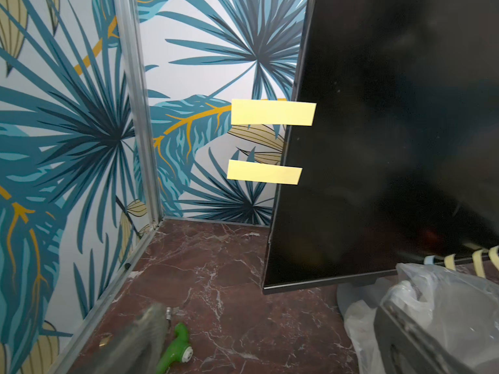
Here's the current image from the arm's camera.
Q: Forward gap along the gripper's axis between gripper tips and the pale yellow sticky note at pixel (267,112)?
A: The pale yellow sticky note at pixel (267,112): 13.0 cm.
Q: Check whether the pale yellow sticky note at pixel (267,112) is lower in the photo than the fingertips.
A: Nope.
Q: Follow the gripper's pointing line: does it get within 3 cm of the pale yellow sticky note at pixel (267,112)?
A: nope
